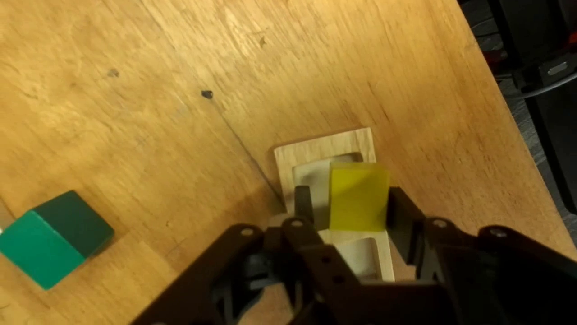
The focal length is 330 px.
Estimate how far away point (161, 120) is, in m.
0.174
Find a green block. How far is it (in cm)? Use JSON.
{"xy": [61, 231], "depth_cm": 15.0}
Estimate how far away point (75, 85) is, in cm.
16.6
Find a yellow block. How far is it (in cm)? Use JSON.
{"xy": [359, 178], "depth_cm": 15.7}
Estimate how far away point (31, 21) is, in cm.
15.9
